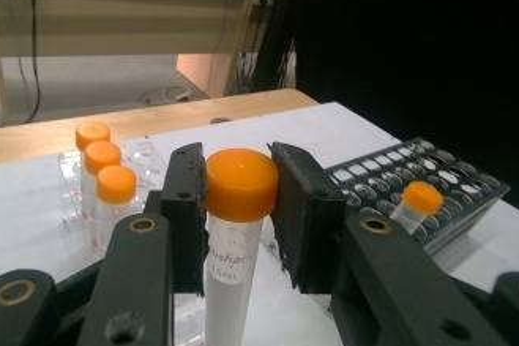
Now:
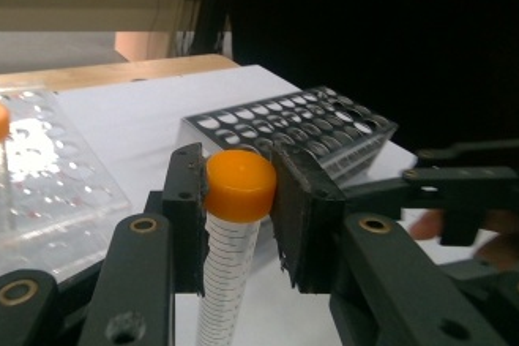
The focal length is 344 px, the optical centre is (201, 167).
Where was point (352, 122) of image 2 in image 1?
[458, 184]
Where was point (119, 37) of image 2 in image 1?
[181, 57]
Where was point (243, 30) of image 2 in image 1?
[309, 54]
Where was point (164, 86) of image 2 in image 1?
[246, 128]
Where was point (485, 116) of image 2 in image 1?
out of view
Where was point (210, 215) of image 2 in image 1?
moved
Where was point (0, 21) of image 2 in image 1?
[78, 46]
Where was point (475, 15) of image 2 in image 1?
out of view
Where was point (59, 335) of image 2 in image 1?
on the gripper
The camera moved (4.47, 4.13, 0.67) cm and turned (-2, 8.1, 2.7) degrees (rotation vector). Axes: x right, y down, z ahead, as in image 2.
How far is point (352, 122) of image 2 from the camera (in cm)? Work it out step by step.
Match in image 1: (458, 184)
Lens distortion: small
Without the rotation = (458, 184) rotated by (2, -8.1, -2.7) degrees = (389, 161)
Shift in y = 161 - 122 = 39 px
Pixels from centre = 161 - 167 = -6 px
Depth = (focal length * move down - pixels from centre * move ahead) / shift = (344 * 4.13 - (-6) * 0.67) / 39 = (1420.72 - (-4.02)) / 39 = 1424.74 / 39 = 36.5 cm
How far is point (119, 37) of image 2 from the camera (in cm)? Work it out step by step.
Match in image 1: (181, 57)
Lens distortion: small
Without the rotation = (181, 57) rotated by (2, -8.1, -2.7) degrees = (125, 44)
Shift in y = 44 - 37 = 7 px, too small to triangulate
Depth ≈ 229.9 cm
